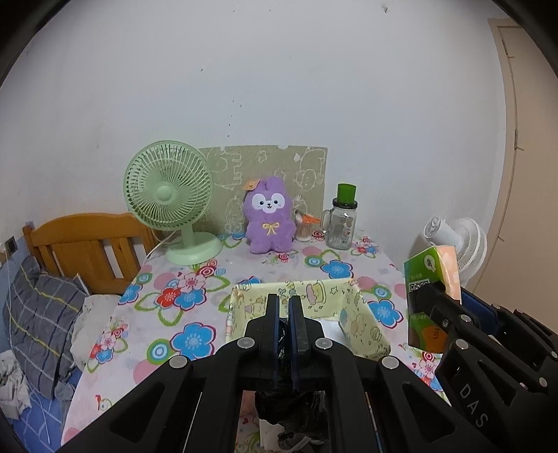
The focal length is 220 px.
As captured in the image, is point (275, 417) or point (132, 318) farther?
point (132, 318)

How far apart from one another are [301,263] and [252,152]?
1.165 feet

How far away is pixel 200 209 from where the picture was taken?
0.483 m

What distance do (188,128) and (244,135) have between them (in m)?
0.174

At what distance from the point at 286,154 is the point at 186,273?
442 millimetres

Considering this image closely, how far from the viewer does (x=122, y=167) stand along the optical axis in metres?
0.574

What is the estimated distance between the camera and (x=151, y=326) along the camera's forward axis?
1.098ft

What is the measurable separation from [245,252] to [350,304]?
1.163 ft

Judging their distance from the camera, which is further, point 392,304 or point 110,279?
point 110,279

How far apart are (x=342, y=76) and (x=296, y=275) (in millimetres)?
618

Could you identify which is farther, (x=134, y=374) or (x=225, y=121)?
(x=225, y=121)

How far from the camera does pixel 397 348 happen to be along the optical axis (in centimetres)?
29.3

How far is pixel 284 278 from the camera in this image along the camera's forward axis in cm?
49.3

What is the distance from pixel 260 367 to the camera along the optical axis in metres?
0.066

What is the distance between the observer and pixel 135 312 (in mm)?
359

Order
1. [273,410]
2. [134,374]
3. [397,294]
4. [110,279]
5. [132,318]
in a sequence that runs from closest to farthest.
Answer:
[273,410]
[134,374]
[132,318]
[397,294]
[110,279]

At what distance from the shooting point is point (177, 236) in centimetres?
66.0

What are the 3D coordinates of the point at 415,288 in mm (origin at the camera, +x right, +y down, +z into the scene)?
(105, 46, 137)

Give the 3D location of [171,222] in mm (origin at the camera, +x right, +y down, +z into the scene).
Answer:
(-248, -13, 456)

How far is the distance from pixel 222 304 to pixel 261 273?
0.131 m

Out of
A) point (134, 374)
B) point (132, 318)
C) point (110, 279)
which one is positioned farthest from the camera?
point (110, 279)

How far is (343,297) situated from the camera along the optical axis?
1.117 ft

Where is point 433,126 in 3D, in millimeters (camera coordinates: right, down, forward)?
(597, -406, 622)
